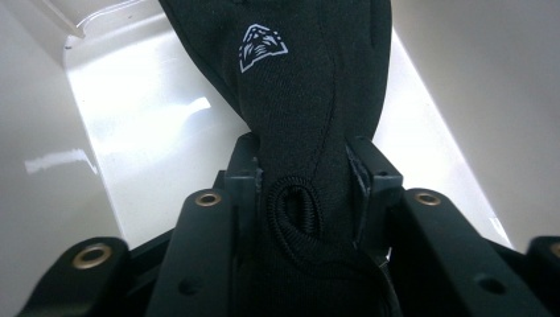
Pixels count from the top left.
range to the black fabric glove @ (311, 79): 91 mm.
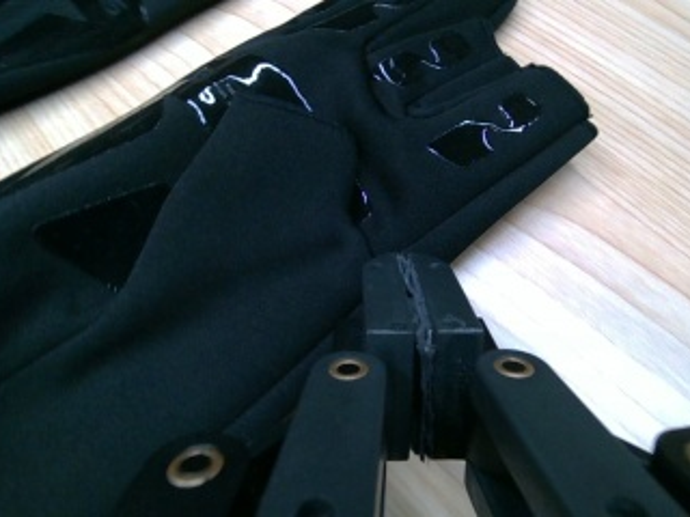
range to the glove @ (210, 240): 108 mm.
